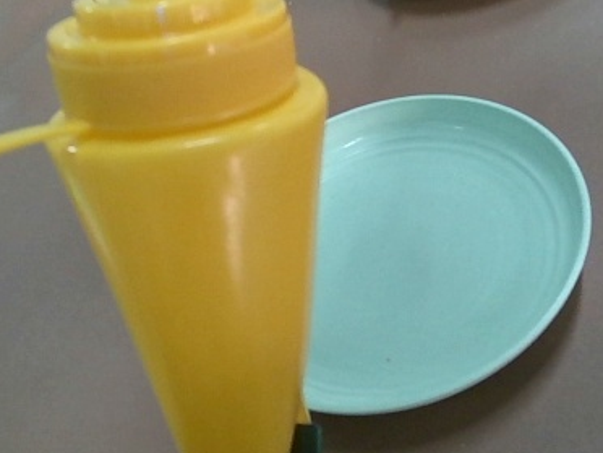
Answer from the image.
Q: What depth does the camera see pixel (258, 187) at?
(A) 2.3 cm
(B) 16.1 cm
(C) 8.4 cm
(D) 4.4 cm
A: (C) 8.4 cm
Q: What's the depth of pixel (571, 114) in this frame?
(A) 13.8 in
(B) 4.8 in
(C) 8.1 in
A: (A) 13.8 in
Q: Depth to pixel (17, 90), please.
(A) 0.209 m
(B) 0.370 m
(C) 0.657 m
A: (C) 0.657 m
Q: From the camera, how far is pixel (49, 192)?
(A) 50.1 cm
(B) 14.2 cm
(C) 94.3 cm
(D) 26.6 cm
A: (A) 50.1 cm
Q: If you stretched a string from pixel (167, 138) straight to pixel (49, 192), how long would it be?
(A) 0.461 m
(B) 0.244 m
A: (A) 0.461 m
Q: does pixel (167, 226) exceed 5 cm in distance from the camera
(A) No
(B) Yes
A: (B) Yes
